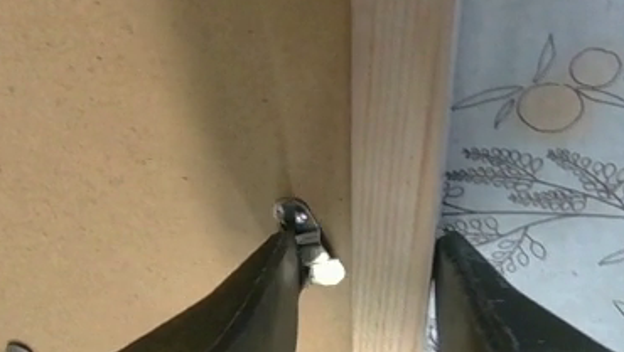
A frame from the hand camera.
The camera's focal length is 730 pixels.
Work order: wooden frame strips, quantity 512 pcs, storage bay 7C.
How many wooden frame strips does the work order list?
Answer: 512 pcs
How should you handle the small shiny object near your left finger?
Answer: Pinch it gently by its sides.
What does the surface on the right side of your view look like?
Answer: It is a pale grey-blue surface with line drawings of leaves, branches and round fruit.
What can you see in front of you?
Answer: A brown board with a wooden strip, a small shiny metal piece, part of another dark object at the lower left edge, and a pale cloth printed with plants.
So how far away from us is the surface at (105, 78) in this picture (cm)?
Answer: 13.8 cm
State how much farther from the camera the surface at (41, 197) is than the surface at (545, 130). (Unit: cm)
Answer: 2.9 cm
